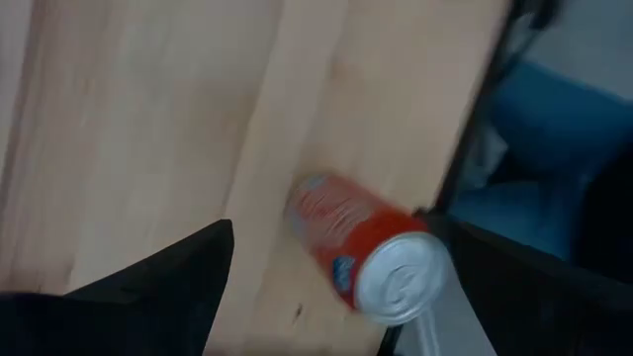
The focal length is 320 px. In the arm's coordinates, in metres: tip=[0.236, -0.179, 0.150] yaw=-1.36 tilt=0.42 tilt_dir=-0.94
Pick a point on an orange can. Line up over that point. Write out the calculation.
Orange can: pixel (372, 246)
Spot straight below the gripper: (254, 171)
Offset right in the image ≈ 0.037 m
Offset up in the image ≈ -0.025 m
Image right, in the arm's axes = (cos(yaw), sin(yaw)) = (cos(-1.36), sin(-1.36)) = (0.209, -0.978)
Image up, in the arm's axes = (-sin(yaw), cos(yaw)) = (0.978, 0.209)
Move = offset right * image right + offset up * image up = 0.037 * (0.209, -0.978) + (-0.025) * (0.978, 0.209) = (-0.017, -0.041) m
New position = tip + move = (0.236, -0.179) + (-0.017, -0.041) = (0.219, -0.220) m
Distance to move = sqrt((-0.017)^2 + (-0.041)^2) = 0.044 m
Lined up already (within 0.02 m)? 0.044 >= 0.02, so no
